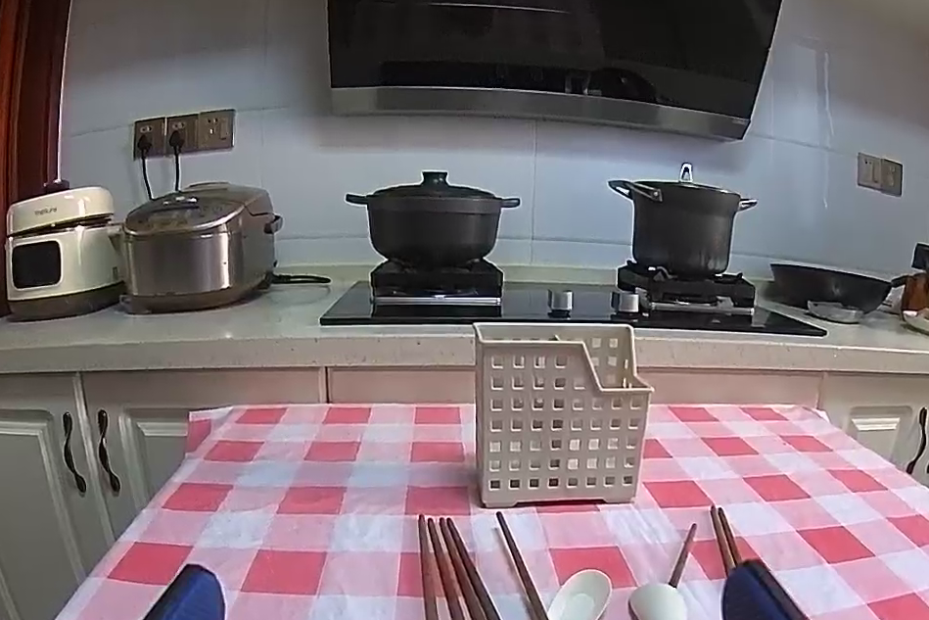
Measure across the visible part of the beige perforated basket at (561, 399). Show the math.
Real size ≈ 14.5 cm
Opposite edges: (477, 415), (647, 412)
Apparent size = √((647 - 477)² + (415 - 412)²) = 170 px
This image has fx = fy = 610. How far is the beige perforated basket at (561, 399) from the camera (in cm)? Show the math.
Distance from the camera = focal length · real size / apparent size = 610 · 14.5 / 170 = 52.0 cm
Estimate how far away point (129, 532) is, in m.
0.452
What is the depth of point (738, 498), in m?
0.540
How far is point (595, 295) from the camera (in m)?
1.084
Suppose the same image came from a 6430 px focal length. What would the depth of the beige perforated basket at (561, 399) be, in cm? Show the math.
Distance from the camera = focal length · real size / apparent size = 6430 · 14.5 / 170 = 548.4 cm
